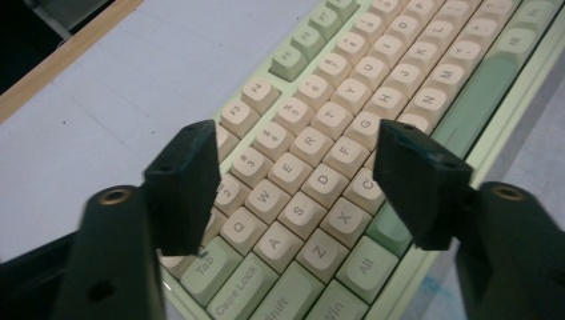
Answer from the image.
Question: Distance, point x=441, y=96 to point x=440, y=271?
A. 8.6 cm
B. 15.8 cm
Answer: A

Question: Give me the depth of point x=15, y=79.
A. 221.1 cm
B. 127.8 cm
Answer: B

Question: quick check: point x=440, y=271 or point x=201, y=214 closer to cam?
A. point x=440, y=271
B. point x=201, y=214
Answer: B

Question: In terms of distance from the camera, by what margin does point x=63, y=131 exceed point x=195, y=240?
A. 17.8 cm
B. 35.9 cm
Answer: A

